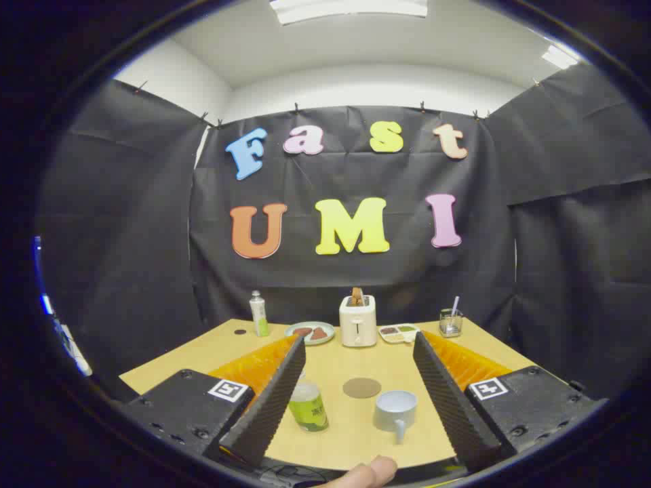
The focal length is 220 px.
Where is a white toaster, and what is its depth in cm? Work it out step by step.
Location: (357, 320)
Edge pixels: (339, 323), (375, 319)
Size in the image = sqrt((375 - 339)^2 + (323 - 319)^2) = 36 px
Physical size: about 12.5 cm
Distance from the camera = focal length * physical size / size in the image = 220 * 12.5 / 36 = 76.4 cm
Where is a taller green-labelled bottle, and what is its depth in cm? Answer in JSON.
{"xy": [259, 313], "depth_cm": 78.4}
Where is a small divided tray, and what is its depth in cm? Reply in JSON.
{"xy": [398, 333], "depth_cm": 79.0}
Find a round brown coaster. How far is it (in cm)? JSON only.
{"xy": [362, 387], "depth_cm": 44.8}
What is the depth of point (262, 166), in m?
1.072
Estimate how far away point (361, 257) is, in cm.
102.0
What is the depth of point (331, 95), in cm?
110.2
